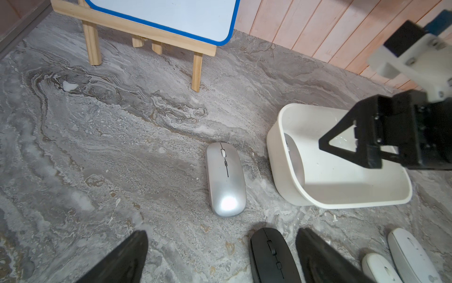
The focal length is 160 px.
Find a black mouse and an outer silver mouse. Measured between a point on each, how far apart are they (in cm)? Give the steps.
Black mouse: pixel (273, 267), depth ~ 19.7 cm
Outer silver mouse: pixel (225, 172), depth ~ 23.4 cm
Offset in the image plane ~ 12.0 cm
Depth offset = 23.4 - 19.7 = 3.7 cm
Straight-line distance = sqrt(offset in the image plane**2 + depth offset**2) = sqrt(12.0**2 + 3.7**2) = 12.6 cm
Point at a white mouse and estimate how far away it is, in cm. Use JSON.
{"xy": [408, 251], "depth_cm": 28.9}
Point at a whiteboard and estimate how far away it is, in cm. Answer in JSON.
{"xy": [201, 20], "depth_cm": 23.2}
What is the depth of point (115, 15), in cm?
22.6
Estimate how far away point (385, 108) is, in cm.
14.5
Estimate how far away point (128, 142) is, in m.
0.240
